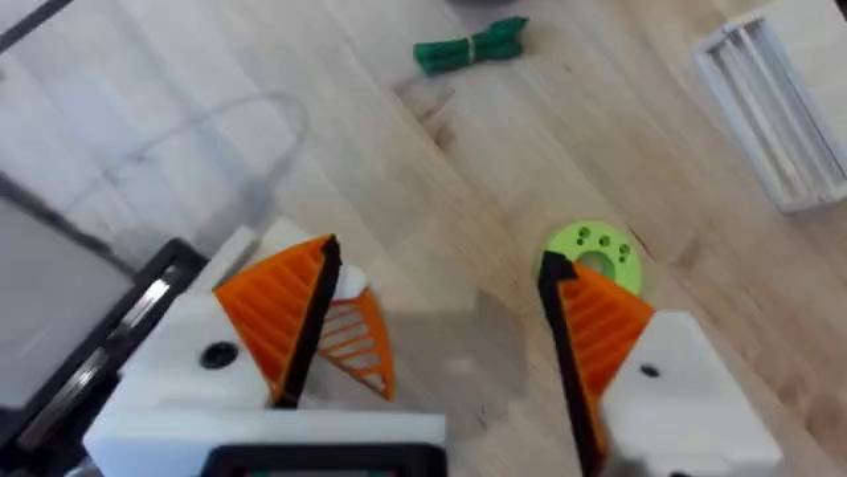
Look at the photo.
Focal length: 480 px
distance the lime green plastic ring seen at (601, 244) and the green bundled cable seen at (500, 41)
about 0.198 metres
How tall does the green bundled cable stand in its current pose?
about 0.028 metres
